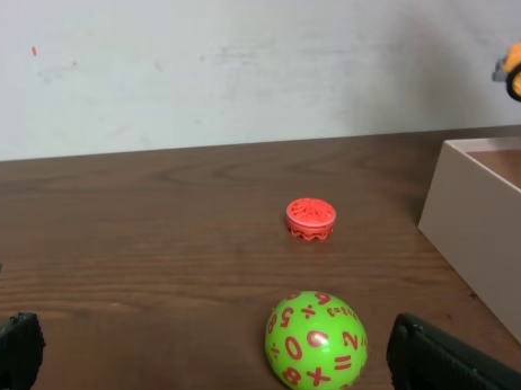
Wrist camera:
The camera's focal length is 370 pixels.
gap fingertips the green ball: 14.3 centimeters
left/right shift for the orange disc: right by 10.8 centimeters
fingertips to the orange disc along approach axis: 27.7 centimeters
